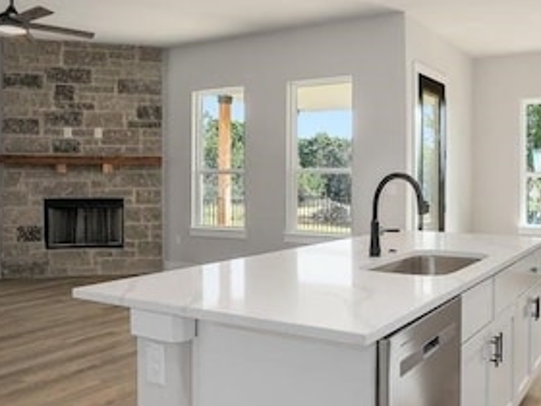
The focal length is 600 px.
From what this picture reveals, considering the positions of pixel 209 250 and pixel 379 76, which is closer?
pixel 379 76

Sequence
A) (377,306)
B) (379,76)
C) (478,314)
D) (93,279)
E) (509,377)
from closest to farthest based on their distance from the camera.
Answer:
(377,306), (478,314), (509,377), (379,76), (93,279)

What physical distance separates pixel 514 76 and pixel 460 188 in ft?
5.39

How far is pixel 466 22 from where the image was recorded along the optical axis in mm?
6113

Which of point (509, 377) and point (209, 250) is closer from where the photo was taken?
point (509, 377)

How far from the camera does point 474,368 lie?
6.78 ft

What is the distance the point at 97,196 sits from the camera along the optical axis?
7.99 metres

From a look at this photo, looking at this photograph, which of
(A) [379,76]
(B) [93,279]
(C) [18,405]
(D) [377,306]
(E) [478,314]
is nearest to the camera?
(D) [377,306]

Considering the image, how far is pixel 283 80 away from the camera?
6910mm

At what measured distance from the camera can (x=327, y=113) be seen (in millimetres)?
6701

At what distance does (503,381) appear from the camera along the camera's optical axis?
245 cm

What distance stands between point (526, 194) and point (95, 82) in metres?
5.67

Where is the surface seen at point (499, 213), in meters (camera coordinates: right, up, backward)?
(3.06, -0.14, -7.59)

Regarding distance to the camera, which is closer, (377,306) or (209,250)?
(377,306)

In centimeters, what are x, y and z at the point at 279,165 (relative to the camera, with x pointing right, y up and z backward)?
(14, 42, -697)

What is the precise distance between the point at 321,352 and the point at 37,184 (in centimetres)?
707

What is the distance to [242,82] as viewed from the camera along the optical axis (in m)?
7.31

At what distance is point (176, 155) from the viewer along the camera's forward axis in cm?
806

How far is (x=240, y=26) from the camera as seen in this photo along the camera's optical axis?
6.80 metres

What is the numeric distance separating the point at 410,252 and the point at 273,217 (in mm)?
4373

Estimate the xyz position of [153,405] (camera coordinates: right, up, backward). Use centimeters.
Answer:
(-32, -58, -174)

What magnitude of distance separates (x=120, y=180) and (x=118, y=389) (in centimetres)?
485

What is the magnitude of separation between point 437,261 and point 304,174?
4.20m
